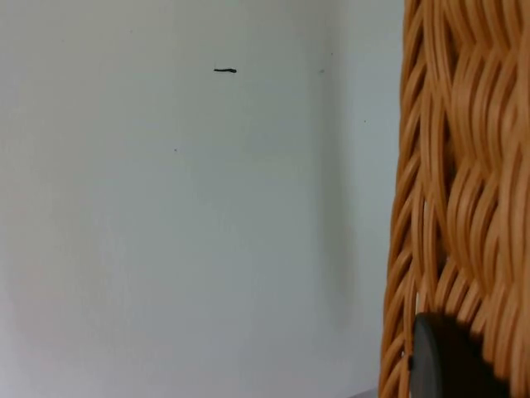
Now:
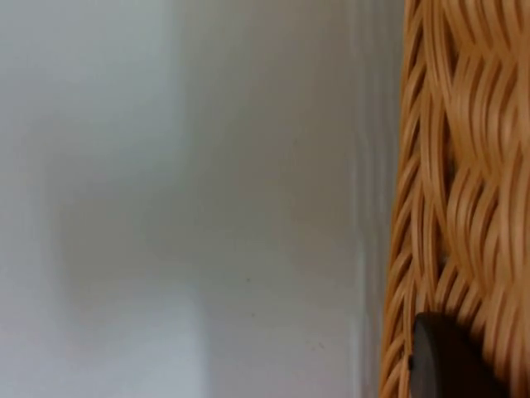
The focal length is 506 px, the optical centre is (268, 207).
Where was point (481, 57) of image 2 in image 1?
moved
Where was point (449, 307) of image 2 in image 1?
moved
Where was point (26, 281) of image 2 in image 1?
out of view
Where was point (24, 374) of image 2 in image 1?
out of view
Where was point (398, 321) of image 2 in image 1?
on the gripper
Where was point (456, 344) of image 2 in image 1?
on the gripper
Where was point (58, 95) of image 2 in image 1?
out of view
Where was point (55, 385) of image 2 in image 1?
out of view
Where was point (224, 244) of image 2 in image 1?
out of view
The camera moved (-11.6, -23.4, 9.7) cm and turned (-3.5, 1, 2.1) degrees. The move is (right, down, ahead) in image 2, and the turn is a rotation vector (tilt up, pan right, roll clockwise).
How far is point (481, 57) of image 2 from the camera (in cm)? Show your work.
Match in image 1: it moved, so can't triangulate
Depth ≈ 10.0 cm
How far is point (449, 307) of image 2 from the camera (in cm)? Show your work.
Match in image 1: it moved, so can't triangulate
Depth ≈ 11.1 cm
